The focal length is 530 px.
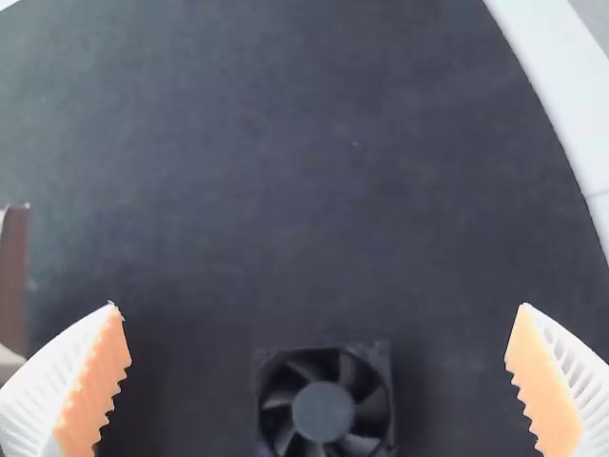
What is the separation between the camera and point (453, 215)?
413mm

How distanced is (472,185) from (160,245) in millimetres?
273

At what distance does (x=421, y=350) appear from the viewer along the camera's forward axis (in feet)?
1.221

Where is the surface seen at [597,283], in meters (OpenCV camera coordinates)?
(0.232, 0.035, 0.366)

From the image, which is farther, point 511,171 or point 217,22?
point 217,22

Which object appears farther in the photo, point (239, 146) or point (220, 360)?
point (239, 146)

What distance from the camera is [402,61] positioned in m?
0.492

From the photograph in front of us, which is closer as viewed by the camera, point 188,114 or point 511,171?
point 511,171

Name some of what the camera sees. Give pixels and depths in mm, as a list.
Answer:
- fan (324,405): 336 mm

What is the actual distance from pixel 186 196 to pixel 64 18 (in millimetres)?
449

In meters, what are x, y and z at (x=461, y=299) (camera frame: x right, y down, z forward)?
(0.113, 0.045, 0.383)

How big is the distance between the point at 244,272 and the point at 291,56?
0.239 meters

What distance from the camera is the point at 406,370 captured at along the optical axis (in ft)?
1.207

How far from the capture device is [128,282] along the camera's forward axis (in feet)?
1.427

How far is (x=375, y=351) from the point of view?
34.7cm

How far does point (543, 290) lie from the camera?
1.225 feet

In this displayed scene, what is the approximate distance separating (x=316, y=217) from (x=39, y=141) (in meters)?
0.359

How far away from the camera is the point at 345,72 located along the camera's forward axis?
1.625 feet
